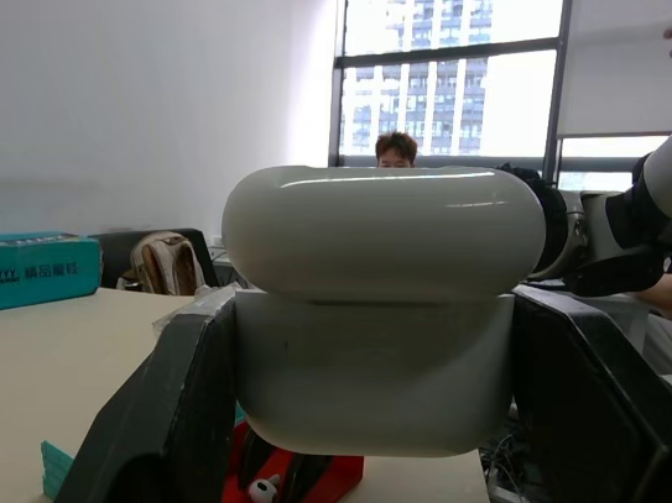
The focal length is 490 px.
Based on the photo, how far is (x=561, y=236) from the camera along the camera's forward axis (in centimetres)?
35.1

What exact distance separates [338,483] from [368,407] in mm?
264

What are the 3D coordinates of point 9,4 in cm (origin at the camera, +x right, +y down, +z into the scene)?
(-61.7, -47.0, 89.4)

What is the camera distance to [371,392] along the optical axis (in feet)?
0.282

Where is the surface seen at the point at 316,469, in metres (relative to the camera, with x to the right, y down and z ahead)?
(-0.012, 0.131, 0.285)

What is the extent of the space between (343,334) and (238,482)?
0.254m

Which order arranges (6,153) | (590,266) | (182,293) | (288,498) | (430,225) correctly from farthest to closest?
(182,293), (6,153), (590,266), (288,498), (430,225)

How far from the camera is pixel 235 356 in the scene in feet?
0.299

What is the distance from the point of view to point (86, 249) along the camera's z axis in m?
0.815

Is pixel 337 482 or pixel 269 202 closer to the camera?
pixel 269 202

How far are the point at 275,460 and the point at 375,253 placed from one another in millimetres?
306

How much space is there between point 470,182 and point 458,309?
2.2 centimetres

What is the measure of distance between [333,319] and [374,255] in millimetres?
17

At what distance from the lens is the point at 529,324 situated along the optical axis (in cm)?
8.5

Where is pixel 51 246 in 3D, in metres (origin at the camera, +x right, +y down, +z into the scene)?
(-0.467, -0.008, 0.771)

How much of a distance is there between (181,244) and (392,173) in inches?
45.25

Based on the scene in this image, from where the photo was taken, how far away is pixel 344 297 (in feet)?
0.274

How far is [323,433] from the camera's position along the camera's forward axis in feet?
0.286

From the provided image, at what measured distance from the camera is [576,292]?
38.2cm

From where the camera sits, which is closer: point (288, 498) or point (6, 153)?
point (288, 498)

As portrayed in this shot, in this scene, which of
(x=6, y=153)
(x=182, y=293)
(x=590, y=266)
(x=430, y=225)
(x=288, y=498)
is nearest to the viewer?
(x=430, y=225)

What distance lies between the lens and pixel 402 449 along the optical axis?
0.086 metres
